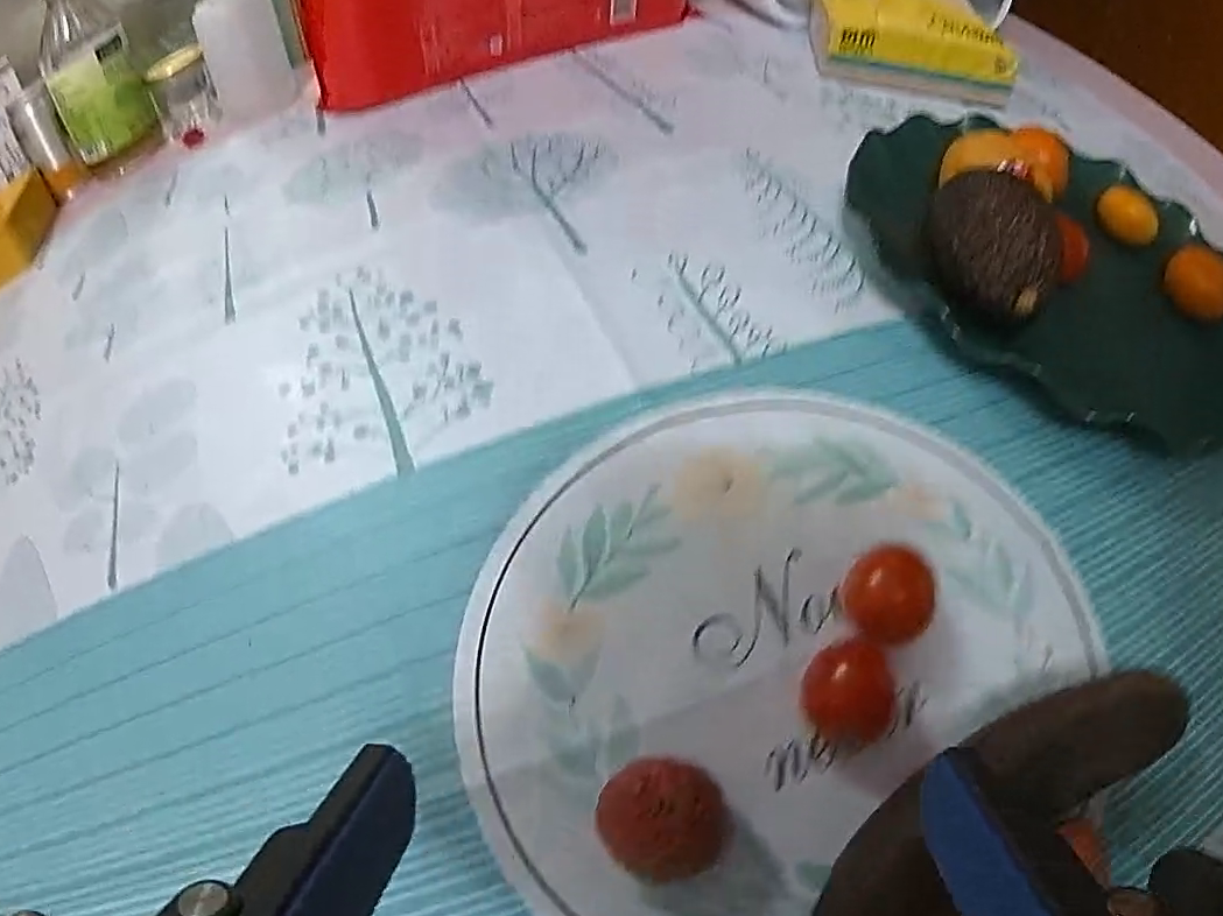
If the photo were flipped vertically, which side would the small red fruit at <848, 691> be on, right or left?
right
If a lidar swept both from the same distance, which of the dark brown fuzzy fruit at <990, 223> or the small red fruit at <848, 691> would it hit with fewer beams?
the small red fruit
